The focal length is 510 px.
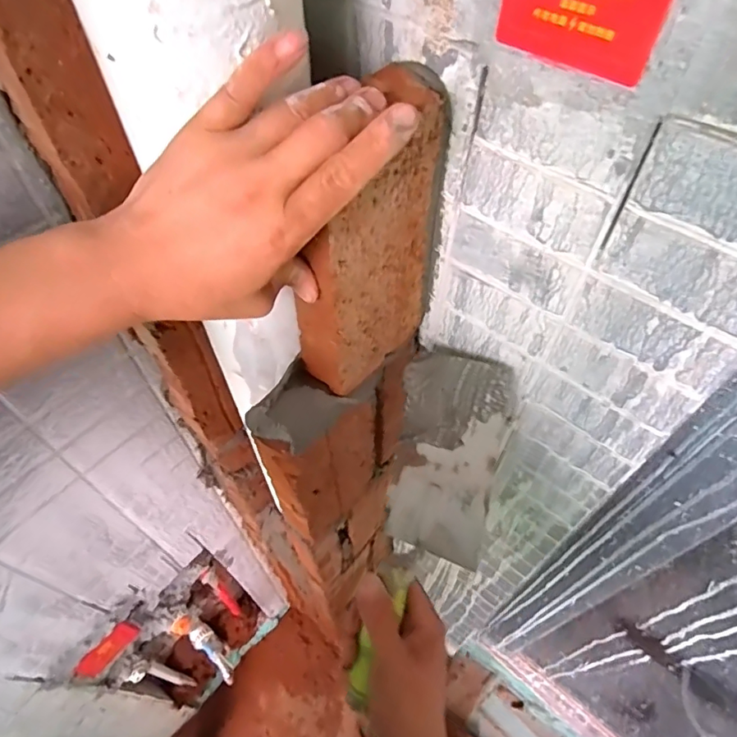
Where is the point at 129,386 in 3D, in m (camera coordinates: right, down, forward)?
(-0.230, 0.018, 0.493)

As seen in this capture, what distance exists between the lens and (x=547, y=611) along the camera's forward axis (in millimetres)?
881

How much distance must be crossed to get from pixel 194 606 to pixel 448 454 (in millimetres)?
769

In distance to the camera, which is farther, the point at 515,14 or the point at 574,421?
the point at 574,421

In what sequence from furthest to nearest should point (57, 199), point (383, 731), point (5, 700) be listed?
point (5, 700)
point (383, 731)
point (57, 199)

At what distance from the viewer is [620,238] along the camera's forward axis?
0.29m

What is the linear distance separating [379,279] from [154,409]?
1.019ft

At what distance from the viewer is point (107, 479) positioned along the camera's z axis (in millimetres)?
540

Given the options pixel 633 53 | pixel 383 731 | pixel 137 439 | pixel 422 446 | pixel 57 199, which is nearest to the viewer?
pixel 633 53

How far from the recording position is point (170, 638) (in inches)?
39.59

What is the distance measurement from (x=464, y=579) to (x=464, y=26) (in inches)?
32.69

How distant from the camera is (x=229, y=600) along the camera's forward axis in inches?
44.39

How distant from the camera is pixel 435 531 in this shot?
17.89 inches

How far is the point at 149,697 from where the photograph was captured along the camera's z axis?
97.0 cm

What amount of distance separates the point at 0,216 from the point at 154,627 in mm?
780

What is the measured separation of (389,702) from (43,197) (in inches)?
17.10

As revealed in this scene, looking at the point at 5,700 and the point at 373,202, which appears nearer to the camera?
the point at 373,202

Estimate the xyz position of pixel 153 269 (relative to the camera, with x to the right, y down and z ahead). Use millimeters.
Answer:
(-105, -48, 251)

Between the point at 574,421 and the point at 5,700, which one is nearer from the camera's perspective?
the point at 574,421

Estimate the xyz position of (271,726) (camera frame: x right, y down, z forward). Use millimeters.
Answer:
(-239, 882, 1262)

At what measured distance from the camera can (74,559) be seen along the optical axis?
0.57 meters

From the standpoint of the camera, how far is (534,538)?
606mm

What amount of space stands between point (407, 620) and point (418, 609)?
0.01 m
